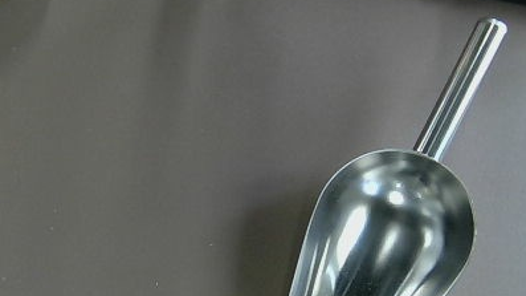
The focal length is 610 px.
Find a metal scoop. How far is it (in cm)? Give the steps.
Pixel: (391, 230)
Endpoints: (354, 160), (473, 240)
Size in the image = √((473 − 354)² + (240 − 160)²) = 143 px
True size ≈ 8.6 cm
Distance = focal length × true size ÷ size in the image = 610 × 8.6 ÷ 143 = 36.7 cm
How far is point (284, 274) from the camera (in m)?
0.40
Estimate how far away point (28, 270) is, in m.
0.40
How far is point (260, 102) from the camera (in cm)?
41.9
